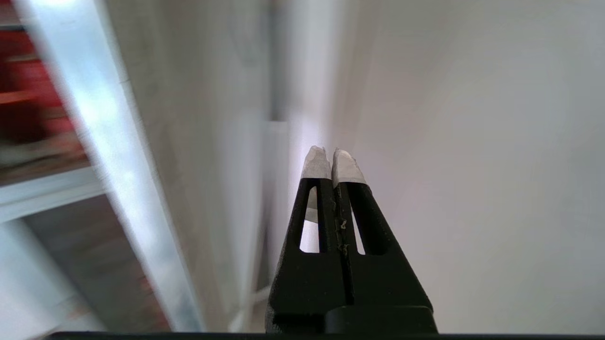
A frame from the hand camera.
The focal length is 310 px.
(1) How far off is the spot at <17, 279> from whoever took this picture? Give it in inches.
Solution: The camera is 26.3 in from the spot at <17, 279>.
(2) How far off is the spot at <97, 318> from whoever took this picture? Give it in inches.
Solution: The camera is 33.4 in from the spot at <97, 318>.
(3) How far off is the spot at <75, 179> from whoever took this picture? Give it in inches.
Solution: The camera is 23.9 in from the spot at <75, 179>.
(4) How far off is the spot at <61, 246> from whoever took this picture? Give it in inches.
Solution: The camera is 26.6 in from the spot at <61, 246>.
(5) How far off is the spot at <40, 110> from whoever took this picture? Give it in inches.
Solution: The camera is 22.5 in from the spot at <40, 110>.
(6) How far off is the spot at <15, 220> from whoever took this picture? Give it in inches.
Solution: The camera is 23.5 in from the spot at <15, 220>.
